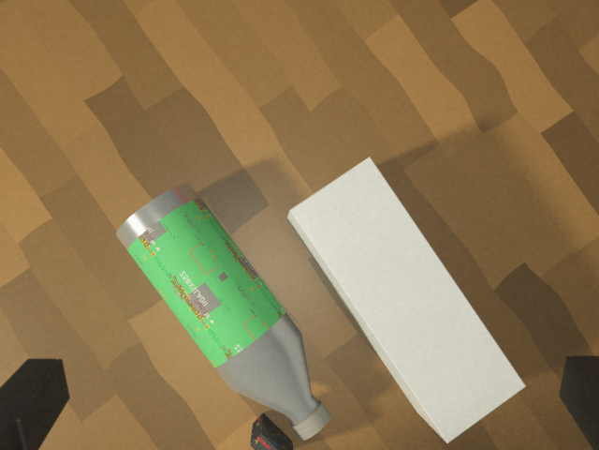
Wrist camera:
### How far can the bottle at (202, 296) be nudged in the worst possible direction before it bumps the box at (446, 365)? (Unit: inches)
about 1.7 in

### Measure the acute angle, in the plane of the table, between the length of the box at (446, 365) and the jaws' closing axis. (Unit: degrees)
about 56 degrees

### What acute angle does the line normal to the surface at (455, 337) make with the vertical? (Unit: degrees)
about 0 degrees

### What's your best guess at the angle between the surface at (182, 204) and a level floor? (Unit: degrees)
about 40 degrees

